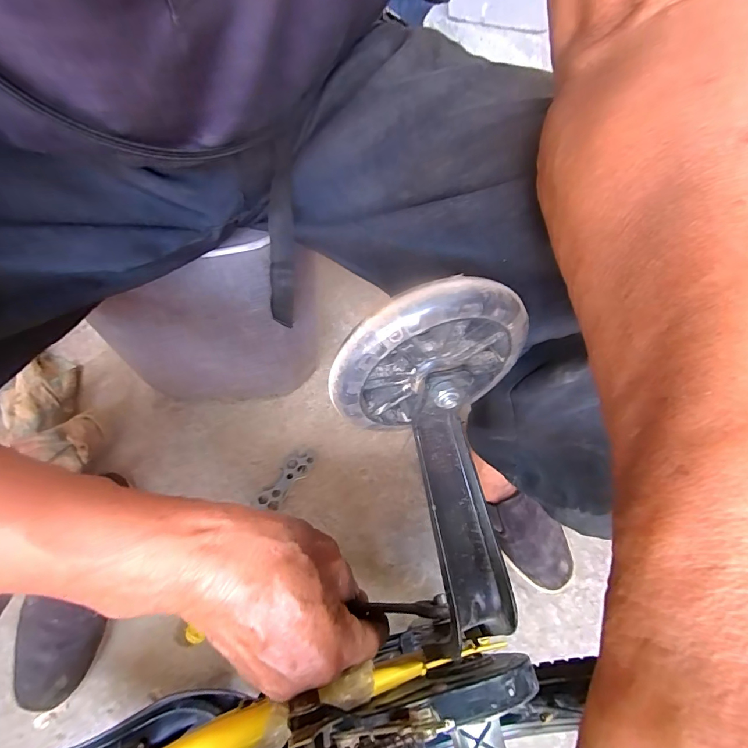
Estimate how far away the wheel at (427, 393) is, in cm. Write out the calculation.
Edges: (461, 276), (449, 655)
Physical size ≈ 20.3 cm
Apparent size = sqrt((461 - 449)^2 + (655 - 276)^2) = 379 px
Focal length ≈ 400 px
Distance = focal length * physical size / apparent size = 400 * 20.3 / 379 = 21.4 cm
